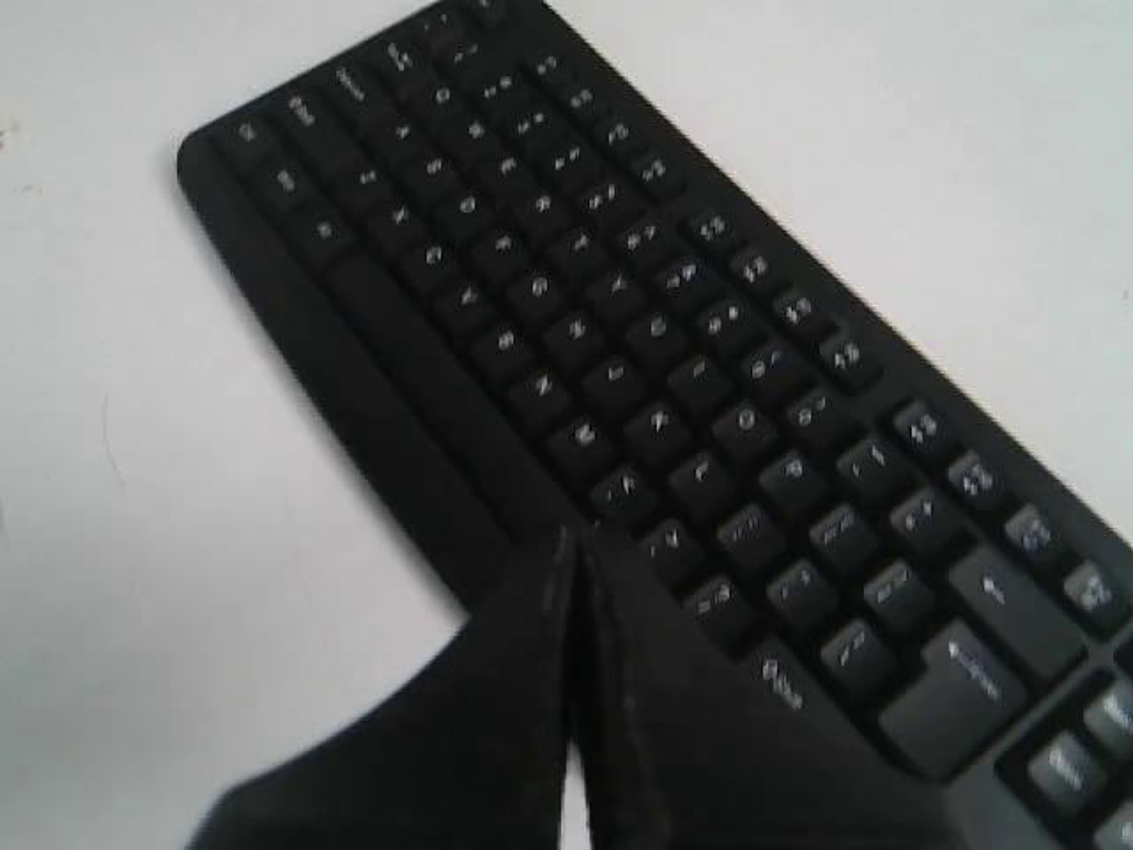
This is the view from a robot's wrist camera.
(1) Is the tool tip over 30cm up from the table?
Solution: No.
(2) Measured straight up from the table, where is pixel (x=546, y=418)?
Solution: Its height is 1.9cm.
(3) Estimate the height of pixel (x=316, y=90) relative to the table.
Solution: It's 1.6cm up.
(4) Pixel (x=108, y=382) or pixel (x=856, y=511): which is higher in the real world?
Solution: It's pixel (x=856, y=511).
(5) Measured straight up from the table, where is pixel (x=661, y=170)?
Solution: It's 2.0cm up.
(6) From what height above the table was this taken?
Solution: The camera is at 24.4cm.
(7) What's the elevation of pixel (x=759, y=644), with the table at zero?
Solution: Its height is 2.1cm.
